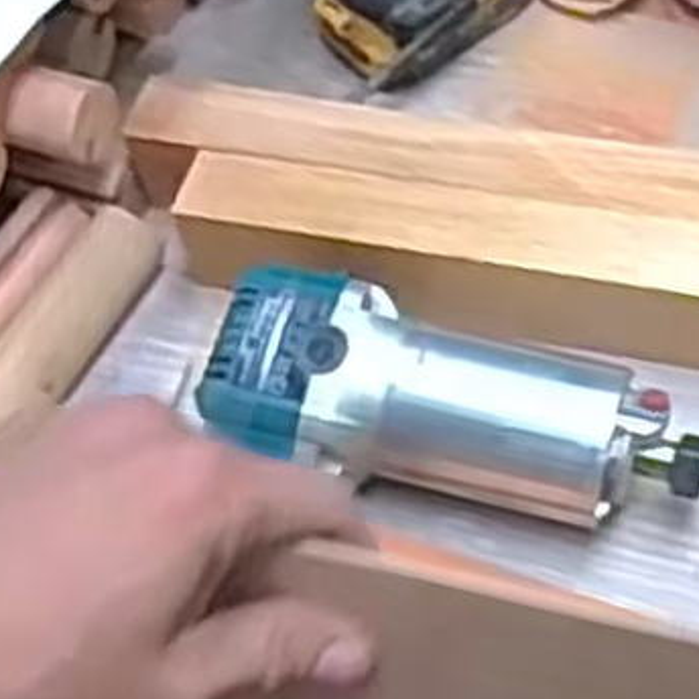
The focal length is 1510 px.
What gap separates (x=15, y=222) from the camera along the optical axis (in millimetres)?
687

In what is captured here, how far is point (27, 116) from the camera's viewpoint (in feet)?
2.135

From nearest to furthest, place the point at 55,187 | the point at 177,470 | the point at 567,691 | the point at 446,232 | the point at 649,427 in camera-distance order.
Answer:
1. the point at 177,470
2. the point at 567,691
3. the point at 649,427
4. the point at 446,232
5. the point at 55,187

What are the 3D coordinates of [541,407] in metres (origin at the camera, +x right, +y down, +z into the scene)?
(0.072, 0.022, 0.564)

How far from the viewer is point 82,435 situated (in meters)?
0.370

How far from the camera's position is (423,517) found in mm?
608

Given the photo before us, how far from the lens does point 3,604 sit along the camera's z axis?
13.53 inches

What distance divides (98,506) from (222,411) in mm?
227

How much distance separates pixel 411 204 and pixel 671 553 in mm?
180

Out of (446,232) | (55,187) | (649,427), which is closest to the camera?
(649,427)

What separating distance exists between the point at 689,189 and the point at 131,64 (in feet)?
0.986

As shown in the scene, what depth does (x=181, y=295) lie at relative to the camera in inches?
27.74

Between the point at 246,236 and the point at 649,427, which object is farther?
the point at 246,236

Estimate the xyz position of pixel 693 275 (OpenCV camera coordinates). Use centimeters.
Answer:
(13.7, -2.9, 59.0)

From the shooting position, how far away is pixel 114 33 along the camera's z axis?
0.746 m

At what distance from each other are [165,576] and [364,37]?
41.0 centimetres

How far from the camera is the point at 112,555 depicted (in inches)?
13.89

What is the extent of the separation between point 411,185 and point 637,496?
162 mm

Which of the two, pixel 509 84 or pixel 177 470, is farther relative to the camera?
pixel 509 84

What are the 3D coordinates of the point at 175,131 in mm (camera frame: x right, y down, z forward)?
(-75, -96, 672)

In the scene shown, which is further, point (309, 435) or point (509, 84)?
point (509, 84)

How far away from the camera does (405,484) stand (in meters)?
0.588

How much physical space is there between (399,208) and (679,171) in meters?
0.118
